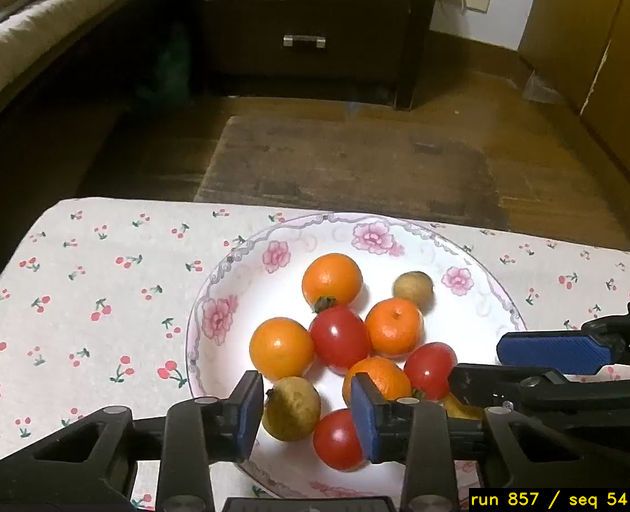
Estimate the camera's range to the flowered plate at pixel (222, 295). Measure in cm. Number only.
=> 22.4
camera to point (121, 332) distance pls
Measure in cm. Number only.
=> 23.0
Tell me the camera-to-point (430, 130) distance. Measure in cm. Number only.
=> 93.9
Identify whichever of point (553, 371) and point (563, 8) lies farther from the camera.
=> point (563, 8)
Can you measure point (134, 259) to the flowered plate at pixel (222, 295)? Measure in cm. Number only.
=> 8.8
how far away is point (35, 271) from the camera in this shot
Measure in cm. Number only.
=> 25.1
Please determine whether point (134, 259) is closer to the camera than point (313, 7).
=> Yep.
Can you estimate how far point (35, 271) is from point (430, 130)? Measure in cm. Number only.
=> 89.0
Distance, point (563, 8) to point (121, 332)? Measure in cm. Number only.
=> 131.1
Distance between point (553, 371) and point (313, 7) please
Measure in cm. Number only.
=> 88.7
